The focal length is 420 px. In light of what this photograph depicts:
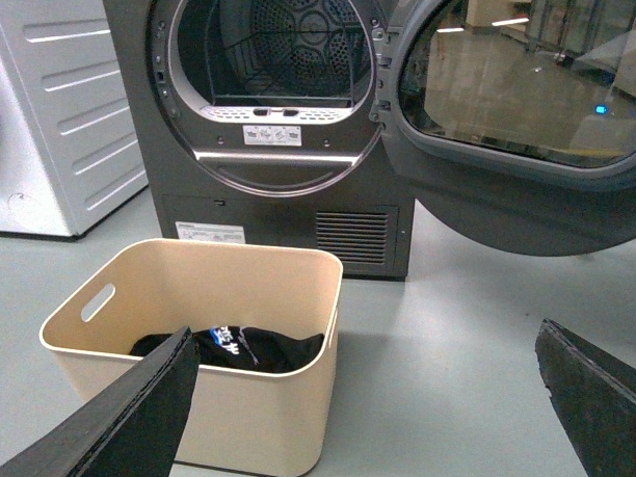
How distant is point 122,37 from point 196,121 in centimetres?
20.3

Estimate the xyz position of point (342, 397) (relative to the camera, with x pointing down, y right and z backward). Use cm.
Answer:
(27.3, 4.2, -70.6)

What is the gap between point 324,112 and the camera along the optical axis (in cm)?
86.8

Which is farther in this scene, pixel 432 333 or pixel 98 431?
pixel 432 333

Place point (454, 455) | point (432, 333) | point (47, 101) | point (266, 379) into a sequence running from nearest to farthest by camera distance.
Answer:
point (266, 379), point (454, 455), point (432, 333), point (47, 101)

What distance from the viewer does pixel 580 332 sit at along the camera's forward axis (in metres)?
0.832

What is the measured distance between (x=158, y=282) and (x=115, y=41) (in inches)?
19.08

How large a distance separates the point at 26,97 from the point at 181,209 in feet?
1.566

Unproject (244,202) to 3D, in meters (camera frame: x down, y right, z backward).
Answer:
(-0.083, -0.168, -0.955)

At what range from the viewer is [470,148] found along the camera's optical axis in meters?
0.631

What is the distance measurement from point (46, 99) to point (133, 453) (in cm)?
125.1

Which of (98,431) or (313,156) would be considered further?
(313,156)

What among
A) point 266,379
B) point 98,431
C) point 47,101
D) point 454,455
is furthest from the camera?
point 47,101

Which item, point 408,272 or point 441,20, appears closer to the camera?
point 441,20

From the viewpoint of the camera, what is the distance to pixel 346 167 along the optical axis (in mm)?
876

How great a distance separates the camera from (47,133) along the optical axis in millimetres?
1076

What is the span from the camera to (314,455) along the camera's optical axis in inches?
22.37

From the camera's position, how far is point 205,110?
2.955ft

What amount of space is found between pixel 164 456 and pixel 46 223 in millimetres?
1340

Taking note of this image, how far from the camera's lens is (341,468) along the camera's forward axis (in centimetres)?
59.4

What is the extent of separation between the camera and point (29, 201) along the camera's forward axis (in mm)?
1159

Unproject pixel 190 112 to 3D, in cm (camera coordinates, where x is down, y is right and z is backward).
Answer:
(-26.7, -26.9, -88.0)

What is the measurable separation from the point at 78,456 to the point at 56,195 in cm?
128.4
